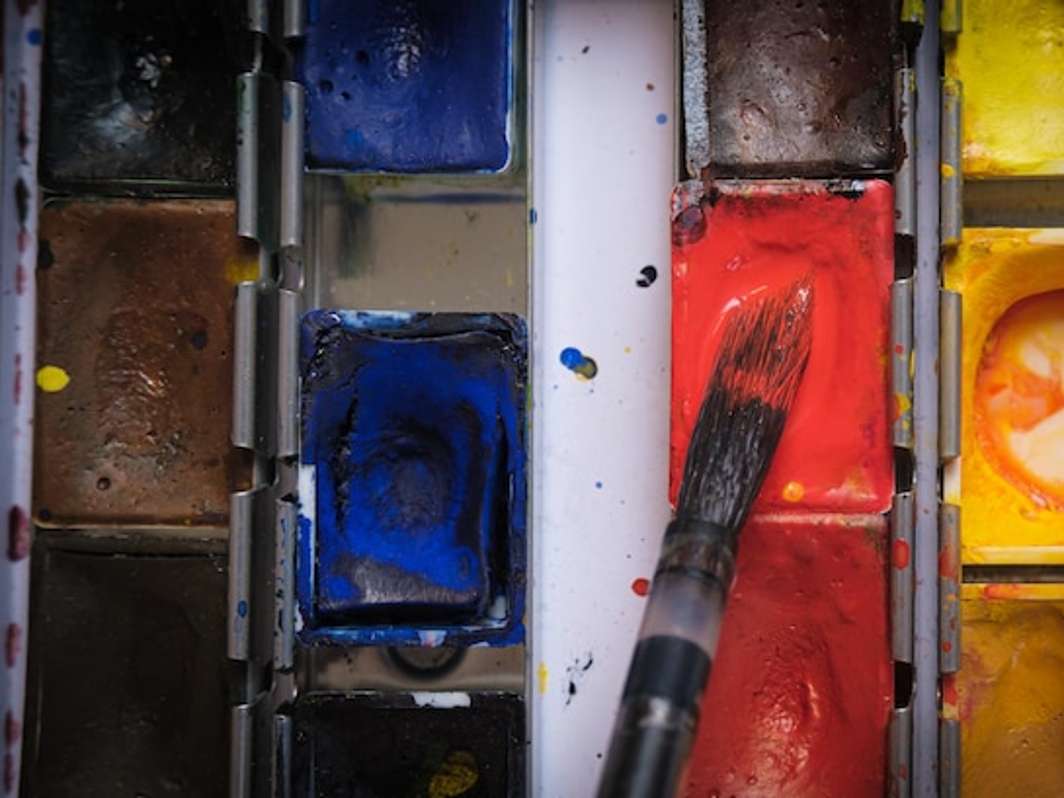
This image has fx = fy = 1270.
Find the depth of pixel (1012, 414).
That's 11.8 centimetres.
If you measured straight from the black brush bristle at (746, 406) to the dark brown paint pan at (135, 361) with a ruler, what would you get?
Around 5.5 centimetres.
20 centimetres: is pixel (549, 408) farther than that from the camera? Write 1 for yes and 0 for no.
0
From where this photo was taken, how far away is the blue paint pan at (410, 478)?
The camera is 11.6 centimetres from the blue paint pan at (410, 478).
